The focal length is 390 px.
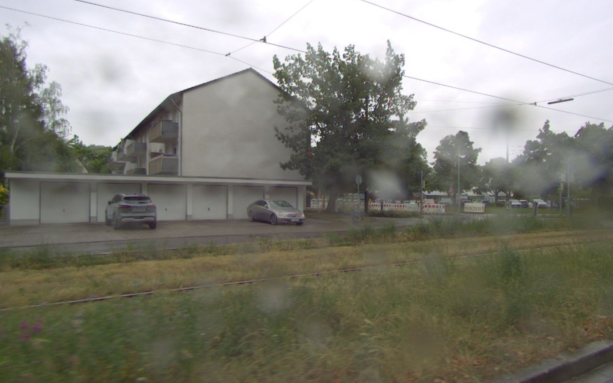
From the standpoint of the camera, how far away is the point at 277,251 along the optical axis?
1052cm

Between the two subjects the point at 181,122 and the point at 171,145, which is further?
the point at 171,145

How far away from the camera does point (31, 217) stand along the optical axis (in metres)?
19.2

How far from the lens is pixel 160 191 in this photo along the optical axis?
2299 centimetres

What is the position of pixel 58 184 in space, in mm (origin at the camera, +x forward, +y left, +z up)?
(20094, 13279, 349)

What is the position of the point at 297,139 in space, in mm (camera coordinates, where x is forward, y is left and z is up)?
(35175, 844, 4466)

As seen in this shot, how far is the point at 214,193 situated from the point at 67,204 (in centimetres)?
835

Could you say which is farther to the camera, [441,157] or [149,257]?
[441,157]

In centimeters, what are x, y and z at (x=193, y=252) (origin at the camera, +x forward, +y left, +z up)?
(1028, 304, -156)

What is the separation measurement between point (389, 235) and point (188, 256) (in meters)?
7.79

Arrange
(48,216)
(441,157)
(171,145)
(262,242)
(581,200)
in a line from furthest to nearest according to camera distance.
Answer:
(581,200) > (441,157) > (171,145) > (48,216) > (262,242)

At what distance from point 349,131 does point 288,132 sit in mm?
7164

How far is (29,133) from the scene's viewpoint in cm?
3406

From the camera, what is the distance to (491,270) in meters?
5.76

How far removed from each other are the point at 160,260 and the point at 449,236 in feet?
36.1

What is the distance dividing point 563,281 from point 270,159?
28647 millimetres

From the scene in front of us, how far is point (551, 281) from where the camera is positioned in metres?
5.04

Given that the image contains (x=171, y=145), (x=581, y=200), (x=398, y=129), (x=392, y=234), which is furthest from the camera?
(x=581, y=200)

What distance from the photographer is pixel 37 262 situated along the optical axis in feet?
27.2

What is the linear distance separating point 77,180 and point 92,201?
1292 millimetres

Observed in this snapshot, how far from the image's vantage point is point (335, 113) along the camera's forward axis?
2901 cm

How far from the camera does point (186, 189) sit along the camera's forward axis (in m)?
23.7

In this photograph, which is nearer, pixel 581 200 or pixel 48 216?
pixel 48 216
